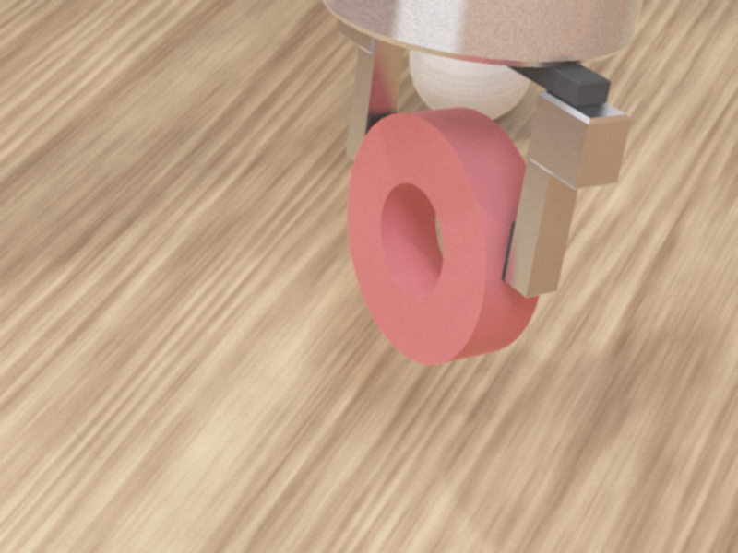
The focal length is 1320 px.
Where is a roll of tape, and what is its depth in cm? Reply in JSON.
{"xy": [406, 241], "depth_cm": 38.3}
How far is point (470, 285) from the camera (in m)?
0.343
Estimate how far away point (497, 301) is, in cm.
34.3
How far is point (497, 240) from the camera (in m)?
0.337
